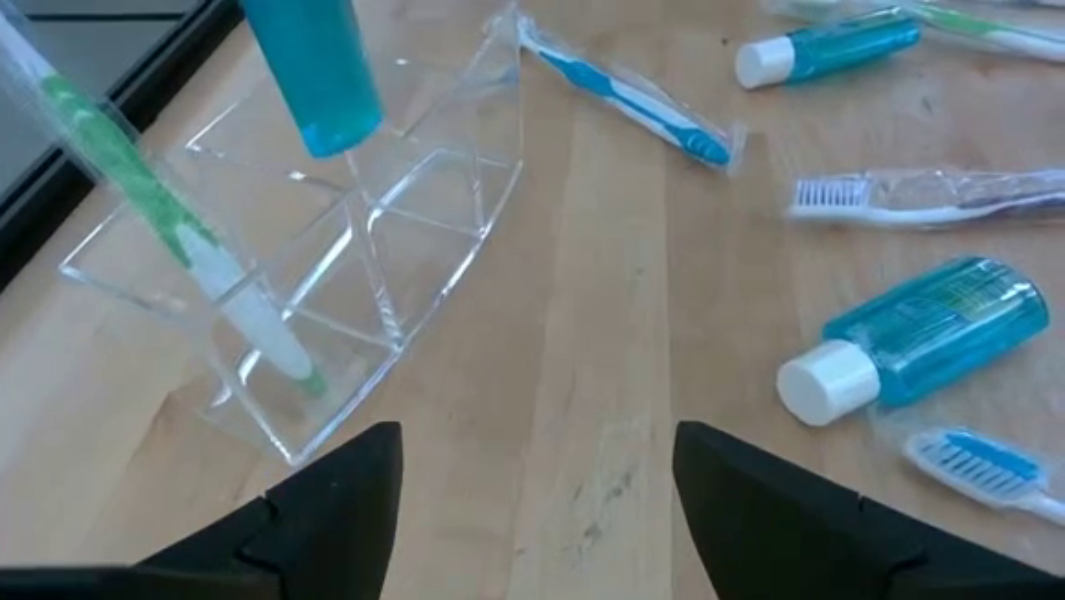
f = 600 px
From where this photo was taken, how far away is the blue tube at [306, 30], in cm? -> Close to 19.4 cm.
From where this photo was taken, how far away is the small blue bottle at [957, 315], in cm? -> Close to 19.3 cm.
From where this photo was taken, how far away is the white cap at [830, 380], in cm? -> Close to 18.3 cm.
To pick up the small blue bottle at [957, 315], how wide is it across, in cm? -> About 3.5 cm, judging by the image.
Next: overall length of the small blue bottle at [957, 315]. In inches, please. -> 3.6 in or so.
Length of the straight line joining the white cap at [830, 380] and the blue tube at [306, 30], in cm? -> About 20.1 cm apart.
